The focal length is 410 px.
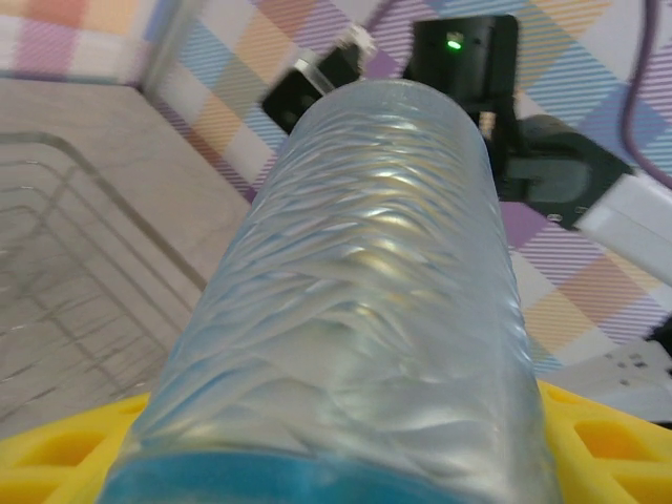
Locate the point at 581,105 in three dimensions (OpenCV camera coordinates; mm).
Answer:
(363, -214, 589)

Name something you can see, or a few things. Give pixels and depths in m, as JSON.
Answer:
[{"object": "ribbed cup", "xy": [357, 316], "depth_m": 0.063}]

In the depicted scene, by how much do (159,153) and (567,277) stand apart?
70.7cm

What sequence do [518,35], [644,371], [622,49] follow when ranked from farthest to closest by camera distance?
[622,49] → [644,371] → [518,35]

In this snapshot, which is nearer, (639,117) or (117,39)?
(639,117)

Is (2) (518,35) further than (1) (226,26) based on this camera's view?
No

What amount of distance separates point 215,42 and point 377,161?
0.809 meters

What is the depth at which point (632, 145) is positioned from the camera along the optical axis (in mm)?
582

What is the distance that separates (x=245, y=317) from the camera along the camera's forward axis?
67mm

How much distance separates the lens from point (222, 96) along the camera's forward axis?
80.0 centimetres

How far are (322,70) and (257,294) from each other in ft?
0.615

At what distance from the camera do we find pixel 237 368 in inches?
2.37

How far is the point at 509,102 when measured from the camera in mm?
273

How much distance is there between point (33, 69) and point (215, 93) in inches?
11.58

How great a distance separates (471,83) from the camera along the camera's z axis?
26.7cm

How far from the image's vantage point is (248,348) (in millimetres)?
62

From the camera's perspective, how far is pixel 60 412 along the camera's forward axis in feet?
1.139

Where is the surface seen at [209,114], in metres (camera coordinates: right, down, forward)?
(-0.242, -0.278, 0.824)
